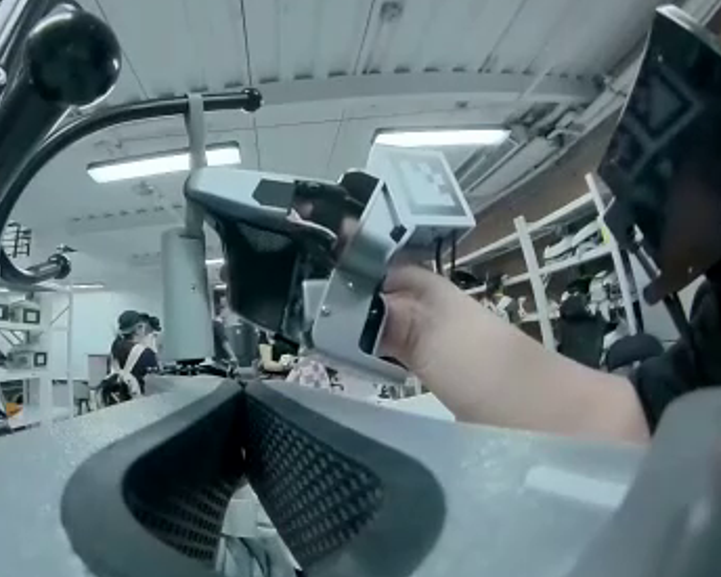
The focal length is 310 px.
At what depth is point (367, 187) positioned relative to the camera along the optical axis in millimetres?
189

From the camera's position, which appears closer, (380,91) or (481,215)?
(380,91)

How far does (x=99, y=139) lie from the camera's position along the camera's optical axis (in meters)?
1.442

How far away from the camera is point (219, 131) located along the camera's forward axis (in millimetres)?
1935

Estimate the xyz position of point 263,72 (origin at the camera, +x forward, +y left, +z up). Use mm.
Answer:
(1583, 512, 1315)

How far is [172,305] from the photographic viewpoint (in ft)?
0.562

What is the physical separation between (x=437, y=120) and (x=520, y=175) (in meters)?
1.514

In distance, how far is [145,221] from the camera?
2.713 metres

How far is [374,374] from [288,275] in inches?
3.23

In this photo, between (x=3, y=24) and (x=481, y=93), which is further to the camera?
(x=481, y=93)

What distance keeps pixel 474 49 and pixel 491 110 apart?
0.754 meters

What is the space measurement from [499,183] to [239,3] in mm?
3326

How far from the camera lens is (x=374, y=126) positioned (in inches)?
96.06

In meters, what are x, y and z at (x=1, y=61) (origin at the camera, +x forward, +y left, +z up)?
(0.062, 0.171, 0.112)

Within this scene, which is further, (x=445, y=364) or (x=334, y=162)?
(x=334, y=162)

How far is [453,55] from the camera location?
188.2 cm

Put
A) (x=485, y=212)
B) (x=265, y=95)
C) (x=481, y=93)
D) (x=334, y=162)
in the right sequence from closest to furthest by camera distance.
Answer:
(x=265, y=95), (x=481, y=93), (x=334, y=162), (x=485, y=212)

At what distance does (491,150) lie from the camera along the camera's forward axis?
2.924 metres

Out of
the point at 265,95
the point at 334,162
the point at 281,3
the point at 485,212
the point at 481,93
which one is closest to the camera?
the point at 281,3

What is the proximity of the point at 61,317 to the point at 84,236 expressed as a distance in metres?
0.953

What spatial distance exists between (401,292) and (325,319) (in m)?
0.057

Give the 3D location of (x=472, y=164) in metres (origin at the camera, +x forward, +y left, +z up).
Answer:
(3.182, -1.189, 1.192)

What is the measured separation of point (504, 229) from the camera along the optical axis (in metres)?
3.829
